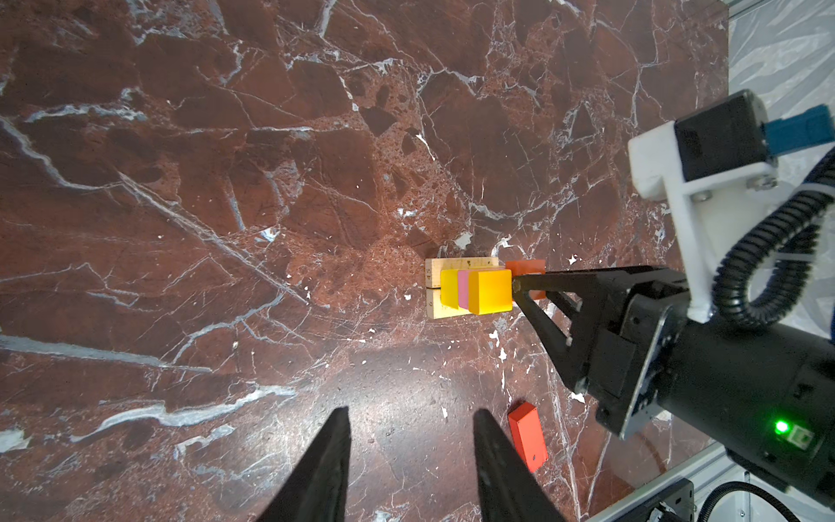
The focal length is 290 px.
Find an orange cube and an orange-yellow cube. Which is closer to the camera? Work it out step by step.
Orange cube: at (526, 428), depth ≈ 31.1 cm
Orange-yellow cube: at (491, 298), depth ≈ 21.5 cm
Depths: 21.5 < 31.1
Closer to the camera: orange-yellow cube
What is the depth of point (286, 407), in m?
0.229
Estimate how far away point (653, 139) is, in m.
0.148
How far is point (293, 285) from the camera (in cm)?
23.0
